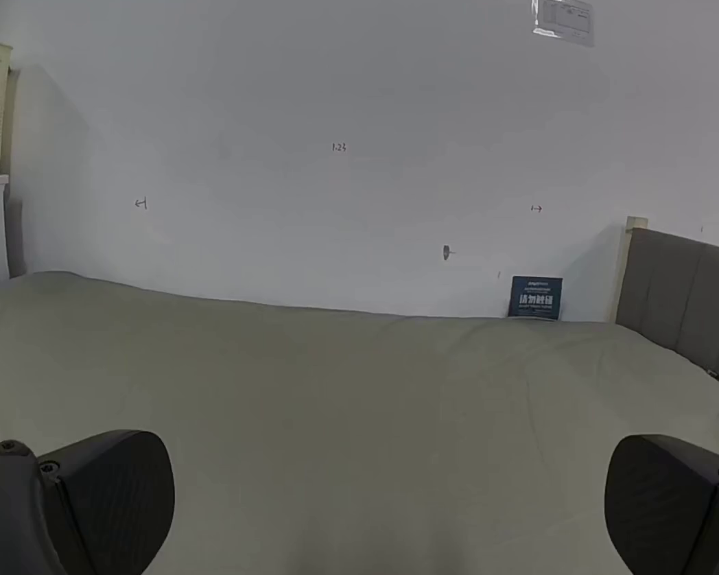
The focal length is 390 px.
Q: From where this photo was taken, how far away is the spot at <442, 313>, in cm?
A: Approximately 117.3 centimeters.
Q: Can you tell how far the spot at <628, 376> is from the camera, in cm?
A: Approximately 69.3 centimeters.
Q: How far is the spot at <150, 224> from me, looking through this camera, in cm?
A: Approximately 113.2 centimeters.
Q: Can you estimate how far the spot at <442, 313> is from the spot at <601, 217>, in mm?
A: Approximately 604 millimeters.
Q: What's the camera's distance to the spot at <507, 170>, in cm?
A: Approximately 105.2 centimeters.
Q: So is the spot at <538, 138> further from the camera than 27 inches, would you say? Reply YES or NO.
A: YES.
